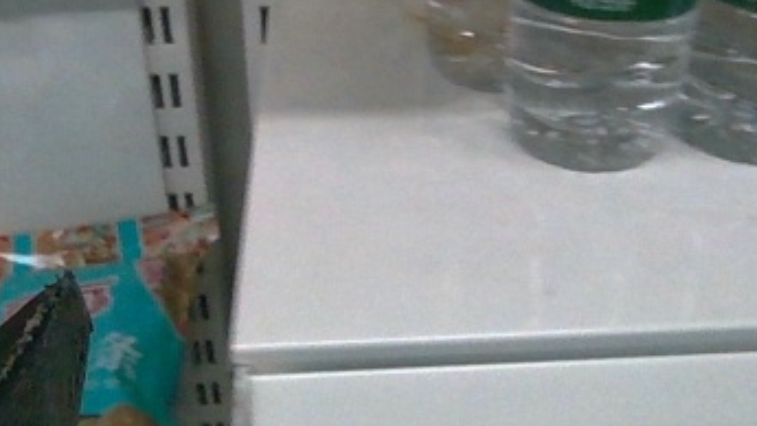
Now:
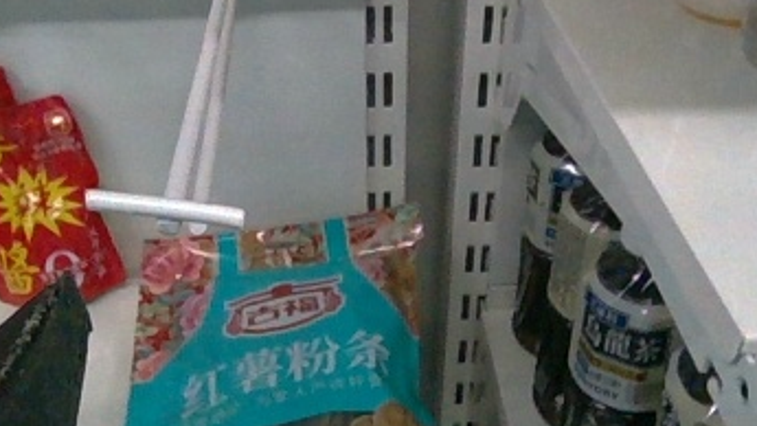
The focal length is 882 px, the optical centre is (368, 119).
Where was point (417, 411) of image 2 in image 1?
[159, 413]
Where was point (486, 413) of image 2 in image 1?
hidden
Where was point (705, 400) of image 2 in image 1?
hidden
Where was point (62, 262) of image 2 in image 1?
out of view
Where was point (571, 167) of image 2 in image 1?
hidden
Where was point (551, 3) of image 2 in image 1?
[278, 4]
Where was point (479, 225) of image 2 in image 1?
hidden
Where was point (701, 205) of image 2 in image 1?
[288, 211]
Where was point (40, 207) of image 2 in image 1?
out of view
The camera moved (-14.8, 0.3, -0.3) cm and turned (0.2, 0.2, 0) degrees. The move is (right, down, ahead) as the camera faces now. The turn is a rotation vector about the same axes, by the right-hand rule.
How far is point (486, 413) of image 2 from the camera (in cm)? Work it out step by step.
In image 1: hidden, so can't triangulate
Estimated depth ≈ 69.5 cm
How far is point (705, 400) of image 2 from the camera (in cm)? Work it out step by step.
In image 1: hidden, so can't triangulate
Estimated depth ≈ 38.6 cm
